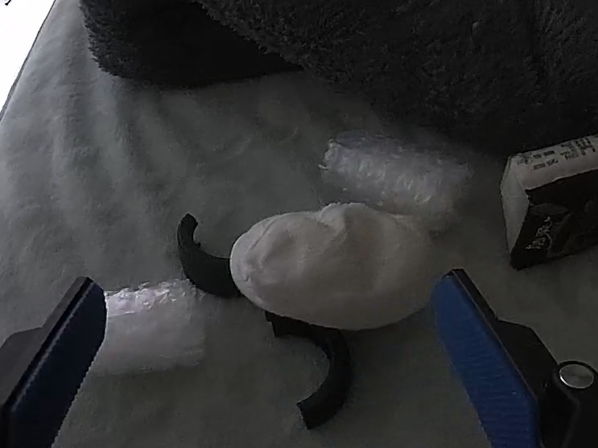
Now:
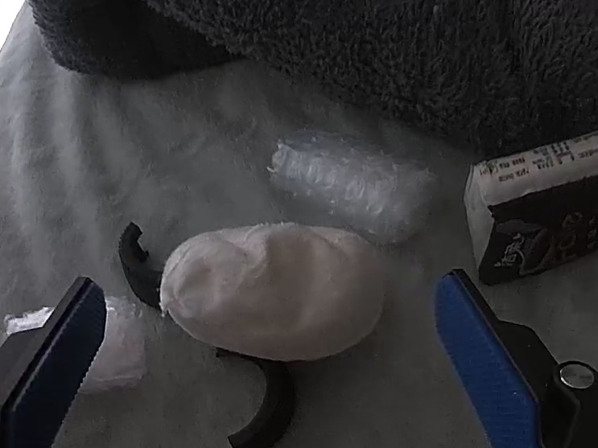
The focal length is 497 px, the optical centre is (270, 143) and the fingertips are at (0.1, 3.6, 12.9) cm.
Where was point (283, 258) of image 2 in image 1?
[358, 230]
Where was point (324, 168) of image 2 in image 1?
[375, 163]
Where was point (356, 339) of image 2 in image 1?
[416, 307]
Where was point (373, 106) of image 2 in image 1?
[412, 112]
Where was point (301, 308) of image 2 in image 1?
[374, 275]
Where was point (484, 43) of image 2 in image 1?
[514, 55]
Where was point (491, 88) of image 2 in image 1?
[520, 94]
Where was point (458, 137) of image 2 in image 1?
[489, 139]
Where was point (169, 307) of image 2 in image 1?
[249, 279]
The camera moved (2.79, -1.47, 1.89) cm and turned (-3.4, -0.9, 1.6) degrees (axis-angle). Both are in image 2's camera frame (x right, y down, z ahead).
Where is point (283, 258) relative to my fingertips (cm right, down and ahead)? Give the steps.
Match in image 1: (358, 230)
Lens distortion: small
With the camera's turn undone = (358, 230) rotated by (3.4, 0.9, -1.6) degrees = (367, 198)
Parallax in x = 367 - 283 = 84 px
Pixels from centre = 367 - 270 = 97 px
Depth = (focal length * move right - pixels from centre * move ahead) / parallax = (497 * 2.79 - 97 * 1.89) / 84 = (1386.63 - 183.33) / 84 = 1203.3 / 84 = 14.3 cm
Right of the camera = (x - centre x) * depth / focal length = (283 - 270) * 14.3 / 497 = 0.4 cm
Down from the camera = (y - centre y) * depth / focal length = (258 - 143) * 14.3 / 497 = 3.3 cm
From the fingertips = (right, down, depth) - fingertips = (0.4, 3.3, 14.3) - (0.1, 3.6, 12.9) = (0.3, -0.3, 1.4) cm
Is that point where the fingertips would close? maybe
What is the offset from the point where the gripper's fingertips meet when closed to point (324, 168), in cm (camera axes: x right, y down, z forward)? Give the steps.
Match in image 1: (375, 163)
Lens distortion: small
With the camera's turn undone = (375, 163) rotated by (3.4, 0.9, -1.6) degrees = (383, 130)
Parallax in x = 383 - 324 = 59 px
Pixels from centre = 383 - 270 = 113 px
Depth = (focal length * move right - pixels from centre * move ahead) / parallax = (497 * 2.79 - 113 * 1.89) / 59 = (1386.63 - 213.57) / 59 = 1173.06 / 59 = 19.9 cm
Right of the camera = (x - centre x) * depth / focal length = (324 - 270) * 19.9 / 497 = 2.2 cm
Down from the camera = (y - centre y) * depth / focal length = (168 - 143) * 19.9 / 497 = 1.0 cm
From the fingertips = (right, down, depth) - fingertips = (2.2, 1.0, 19.9) - (0.1, 3.6, 12.9) = (2.1, -2.6, 7.0) cm
Is that point where the fingertips would close? no
